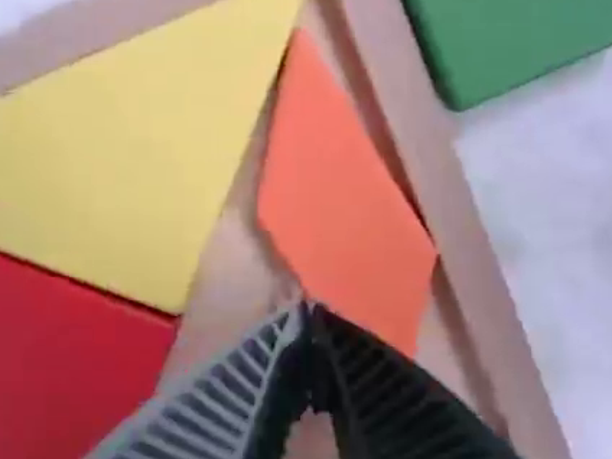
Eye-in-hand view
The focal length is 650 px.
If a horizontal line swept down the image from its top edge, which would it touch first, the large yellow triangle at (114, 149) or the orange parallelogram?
the large yellow triangle
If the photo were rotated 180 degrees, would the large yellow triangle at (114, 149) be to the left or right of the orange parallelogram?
right
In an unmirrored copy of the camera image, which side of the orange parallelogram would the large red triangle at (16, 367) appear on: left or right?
left
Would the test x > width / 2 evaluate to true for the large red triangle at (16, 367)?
no
